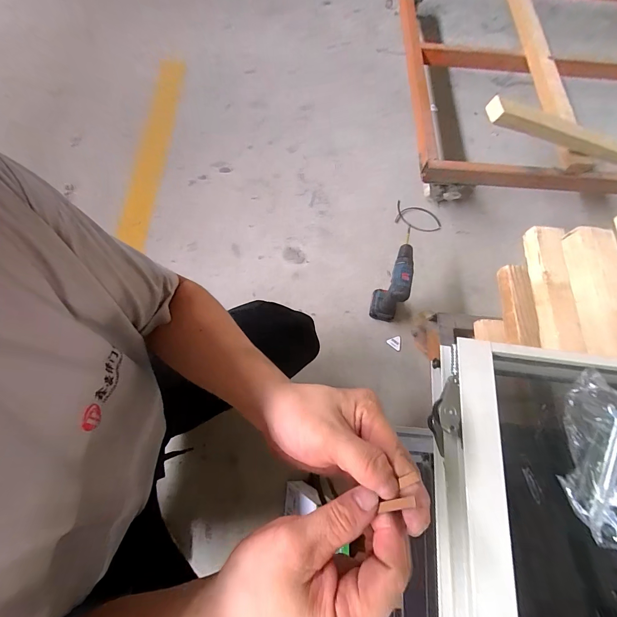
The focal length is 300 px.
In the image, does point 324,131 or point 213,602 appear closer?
point 213,602

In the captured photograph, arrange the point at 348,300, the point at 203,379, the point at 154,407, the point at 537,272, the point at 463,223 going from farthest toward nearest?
the point at 463,223
the point at 348,300
the point at 537,272
the point at 154,407
the point at 203,379

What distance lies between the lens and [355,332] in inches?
36.14

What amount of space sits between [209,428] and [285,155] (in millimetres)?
970

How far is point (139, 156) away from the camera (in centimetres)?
136.9

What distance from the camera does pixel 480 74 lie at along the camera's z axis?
1.23 metres

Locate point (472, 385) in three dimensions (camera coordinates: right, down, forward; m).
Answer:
(0.157, 0.073, 0.288)

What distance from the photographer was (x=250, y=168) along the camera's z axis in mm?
1114

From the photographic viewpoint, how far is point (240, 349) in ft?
1.01

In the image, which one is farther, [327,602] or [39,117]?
[39,117]

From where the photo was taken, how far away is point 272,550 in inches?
7.48

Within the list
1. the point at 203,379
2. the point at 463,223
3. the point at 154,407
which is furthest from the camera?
the point at 463,223

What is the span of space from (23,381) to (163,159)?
142.8cm

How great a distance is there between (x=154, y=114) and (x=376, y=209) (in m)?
1.02

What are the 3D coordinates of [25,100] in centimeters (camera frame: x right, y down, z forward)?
(-123.3, -90.7, 131.4)

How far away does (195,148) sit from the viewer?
1.27 meters

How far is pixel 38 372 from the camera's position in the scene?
0.21m

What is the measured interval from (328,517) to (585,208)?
130.2 centimetres

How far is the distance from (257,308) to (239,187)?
26.82 inches

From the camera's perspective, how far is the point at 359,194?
1081 millimetres

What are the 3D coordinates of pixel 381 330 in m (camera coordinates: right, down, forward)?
(0.221, 0.068, 0.910)

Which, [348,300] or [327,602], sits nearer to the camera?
[327,602]

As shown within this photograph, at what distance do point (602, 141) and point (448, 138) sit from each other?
524mm
